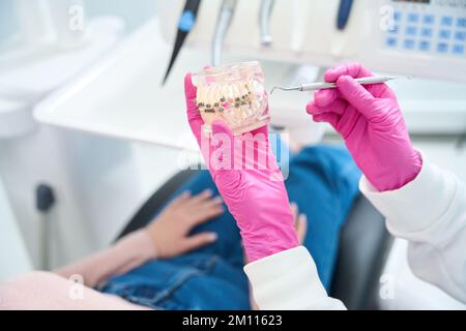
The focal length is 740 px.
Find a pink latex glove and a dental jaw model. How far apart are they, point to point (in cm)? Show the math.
Pink latex glove: at (246, 183), depth: about 75.3 cm
Dental jaw model: at (232, 96), depth: about 75.8 cm
Offset in the image plane: about 9.0 cm
Depth offset = 75.8 - 75.3 = 0.5 cm
Total distance = sqrt(offset in the image plane^2 + depth offset^2) = sqrt(9.0^2 + 0.5^2) = 9.0 cm
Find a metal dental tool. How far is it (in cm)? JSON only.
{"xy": [335, 85], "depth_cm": 76.1}
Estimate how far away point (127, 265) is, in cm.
107.8
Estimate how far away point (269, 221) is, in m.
0.755
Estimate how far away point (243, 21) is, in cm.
92.0
